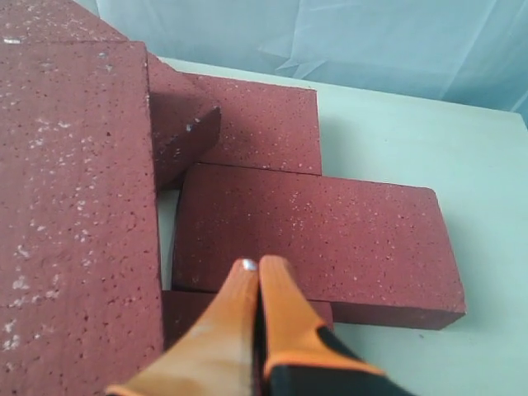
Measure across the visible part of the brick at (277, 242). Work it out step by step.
Actual span ≈ 23.6 cm
Edges: (176, 232), (454, 262)
Span in the image = sqrt((454 - 176)^2 + (262 - 232)^2) = 280 px
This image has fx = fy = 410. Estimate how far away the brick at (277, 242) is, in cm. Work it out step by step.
Distance from the camera = focal length * actual span / span in the image = 410 * 23.6 / 280 = 34.6 cm
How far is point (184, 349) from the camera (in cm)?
7.1
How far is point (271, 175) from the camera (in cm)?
37.8
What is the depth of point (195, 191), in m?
0.355
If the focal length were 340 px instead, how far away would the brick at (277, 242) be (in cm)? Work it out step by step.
Distance from the camera = focal length * actual span / span in the image = 340 * 23.6 / 280 = 28.7 cm
